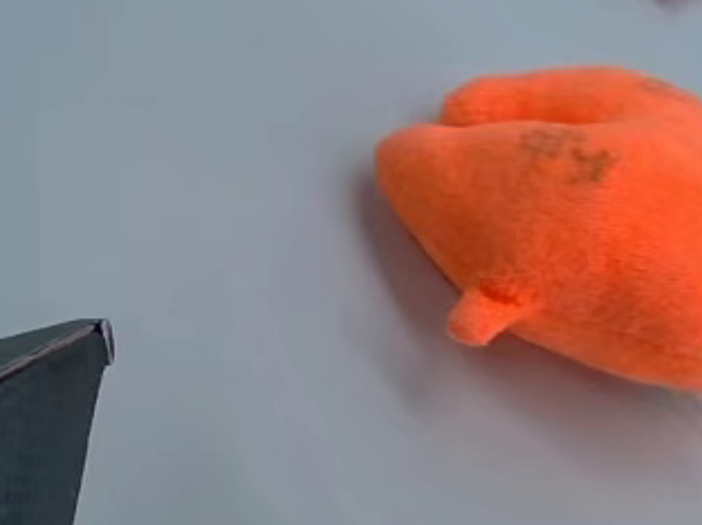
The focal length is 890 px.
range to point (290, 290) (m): 0.203
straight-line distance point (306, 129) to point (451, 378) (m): 0.078
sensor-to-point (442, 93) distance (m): 0.254
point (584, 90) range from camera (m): 0.215
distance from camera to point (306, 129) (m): 0.233
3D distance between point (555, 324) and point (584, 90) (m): 0.064
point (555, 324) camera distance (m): 0.185
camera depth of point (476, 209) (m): 0.188
